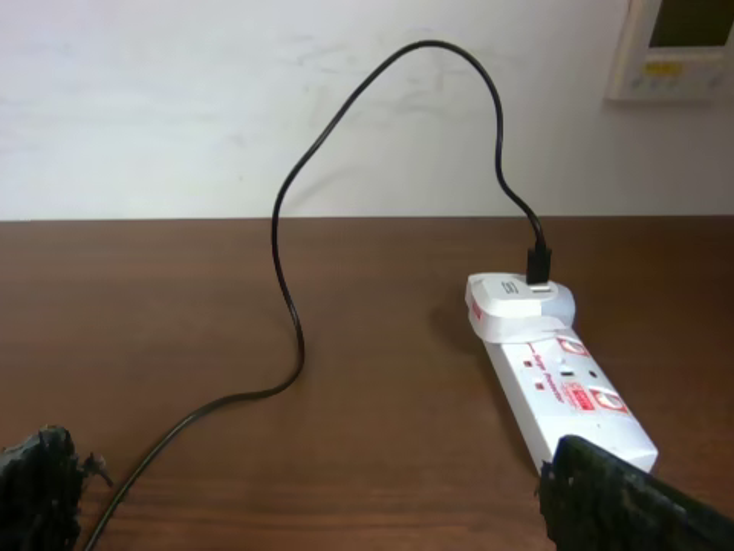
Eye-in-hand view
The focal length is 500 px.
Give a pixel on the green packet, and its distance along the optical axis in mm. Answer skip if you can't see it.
skip
What depth would a depth sensor at the camera report for the spot at pixel (196,34)?
510 millimeters.
Find the charger and give the pixel. Answer skip if you can't see it.
(522,308)
For this image, determine the depth of the spot at pixel (225,234).
569 millimeters.
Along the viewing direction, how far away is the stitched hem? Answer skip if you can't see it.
skip
